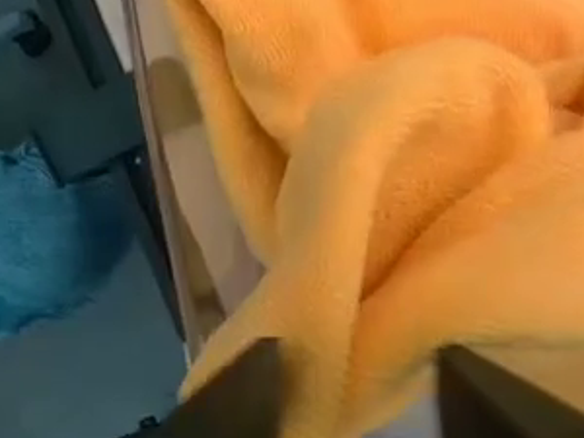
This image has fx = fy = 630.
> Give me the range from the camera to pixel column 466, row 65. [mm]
approx. 124 millimetres
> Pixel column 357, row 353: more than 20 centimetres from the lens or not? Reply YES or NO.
NO
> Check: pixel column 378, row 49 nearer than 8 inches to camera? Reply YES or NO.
YES
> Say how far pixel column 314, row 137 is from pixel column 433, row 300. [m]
approx. 0.039 metres
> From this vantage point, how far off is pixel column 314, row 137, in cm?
approx. 12.4 centimetres
